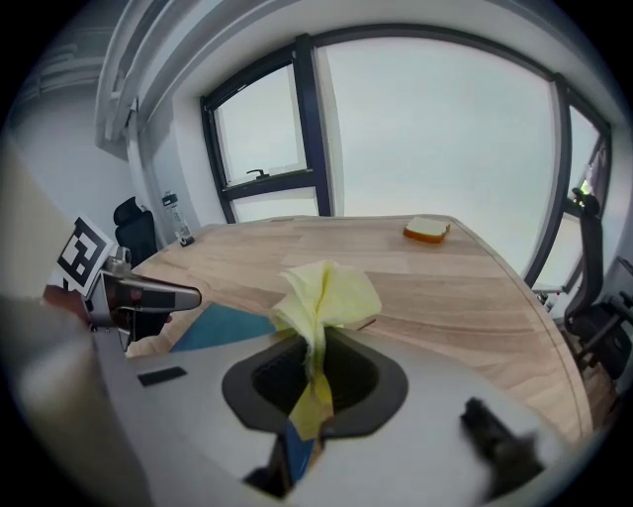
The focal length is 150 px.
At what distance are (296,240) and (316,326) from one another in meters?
0.336

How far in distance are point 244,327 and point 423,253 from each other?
0.340m

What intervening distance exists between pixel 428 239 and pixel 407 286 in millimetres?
173

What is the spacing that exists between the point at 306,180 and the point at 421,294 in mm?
873

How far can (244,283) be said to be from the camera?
26.5cm

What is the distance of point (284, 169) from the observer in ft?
3.047

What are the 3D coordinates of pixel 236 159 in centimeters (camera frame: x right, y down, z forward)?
(-65.4, -74.3, 98.6)

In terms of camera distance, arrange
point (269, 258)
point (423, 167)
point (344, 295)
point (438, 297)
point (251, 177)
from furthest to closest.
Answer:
point (251, 177) > point (423, 167) > point (269, 258) > point (438, 297) > point (344, 295)

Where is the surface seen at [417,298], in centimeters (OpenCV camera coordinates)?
(13.7, 6.3, 18.1)

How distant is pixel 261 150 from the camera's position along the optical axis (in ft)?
2.940

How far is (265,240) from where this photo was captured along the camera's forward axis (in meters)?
0.446

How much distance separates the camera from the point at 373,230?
1.315ft

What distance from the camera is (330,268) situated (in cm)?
11.9

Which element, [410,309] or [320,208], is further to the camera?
[320,208]

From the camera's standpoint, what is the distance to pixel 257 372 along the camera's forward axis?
0.164 feet

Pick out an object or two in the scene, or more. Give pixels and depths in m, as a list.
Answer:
- cloth [323, 294]: 0.107 m

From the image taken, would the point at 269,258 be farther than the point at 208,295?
Yes

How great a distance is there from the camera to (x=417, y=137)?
576mm
